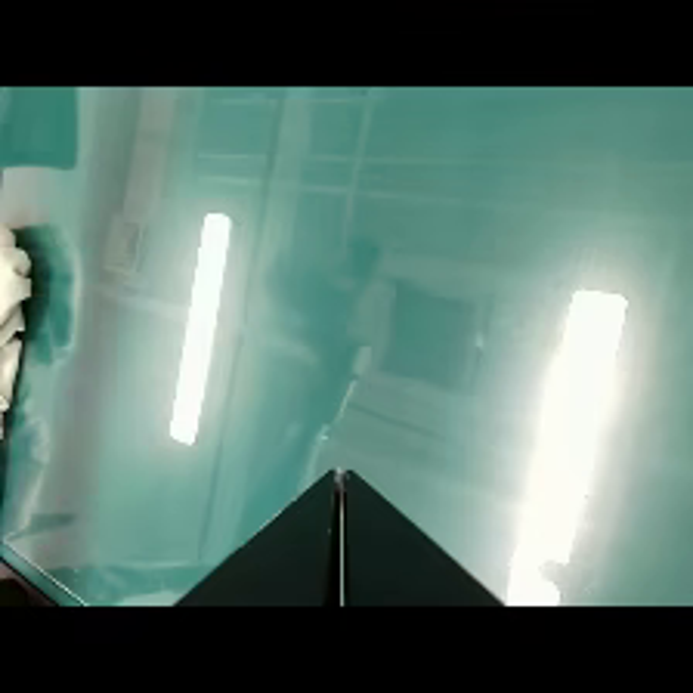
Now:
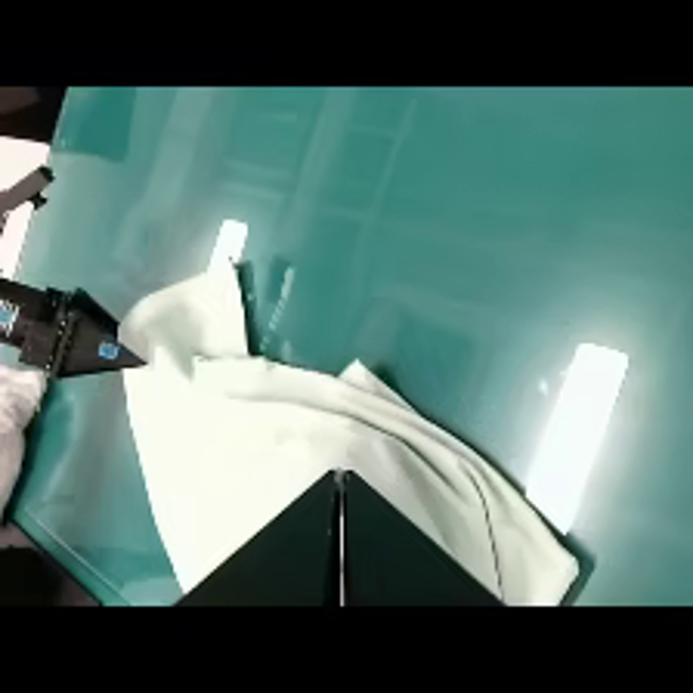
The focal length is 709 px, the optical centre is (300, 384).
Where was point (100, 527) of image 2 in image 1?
[78, 549]
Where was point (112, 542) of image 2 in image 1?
[91, 563]
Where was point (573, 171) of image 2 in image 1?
[495, 114]
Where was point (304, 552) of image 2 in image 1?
on the gripper
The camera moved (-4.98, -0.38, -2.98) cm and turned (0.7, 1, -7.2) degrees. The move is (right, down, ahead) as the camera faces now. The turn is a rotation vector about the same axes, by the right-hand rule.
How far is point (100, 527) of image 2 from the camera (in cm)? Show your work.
Same point in image 1: (78, 549)
Lens distortion: small
Without the rotation = (78, 549) rotated by (-0.7, -1, 7.2) degrees = (44, 529)
Disparity in x = 44 − 100 = -56 px
Pixels from centre = 44 − 300 = -256 px
Depth = (focal length × move right − pixels from centre × move ahead) / disparity = (709 × (-4.98) − (-256) × (-2.98)) / (-56) = (-3530.82 − 762.88) / (-56) = -4293.7 / (-56) = 76.7 cm
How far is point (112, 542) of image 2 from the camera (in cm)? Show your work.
Same point in image 1: (91, 563)
Lens distortion: small
Without the rotation = (91, 563) rotated by (-0.7, -1, 7.2) degrees = (55, 545)
Disparity in x = 55 − 112 = -57 px
Pixels from centre = 55 − 300 = -245 px
Depth = (focal length × move right − pixels from centre × move ahead) / disparity = (709 × (-4.98) − (-245) × (-2.98)) / (-57) = (-3530.82 − 730.1) / (-57) = -4260.92 / (-57) = 74.8 cm
